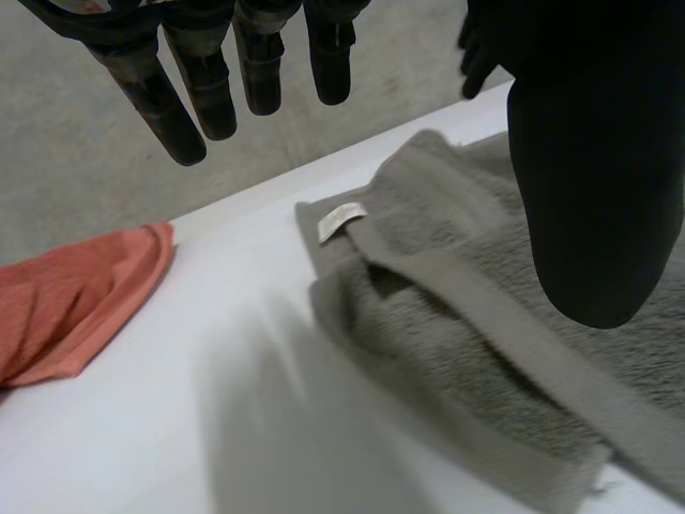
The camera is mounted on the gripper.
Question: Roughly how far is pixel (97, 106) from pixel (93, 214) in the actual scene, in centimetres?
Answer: Estimated: 15.4 cm.

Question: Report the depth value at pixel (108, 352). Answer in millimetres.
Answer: That's 300 mm.

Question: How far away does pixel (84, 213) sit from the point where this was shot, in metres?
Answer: Looks like 0.613 m.

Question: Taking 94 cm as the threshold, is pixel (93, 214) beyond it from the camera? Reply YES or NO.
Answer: NO.

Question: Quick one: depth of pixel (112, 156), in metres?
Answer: About 0.606 m.

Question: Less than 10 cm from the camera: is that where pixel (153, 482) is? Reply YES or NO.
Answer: NO.

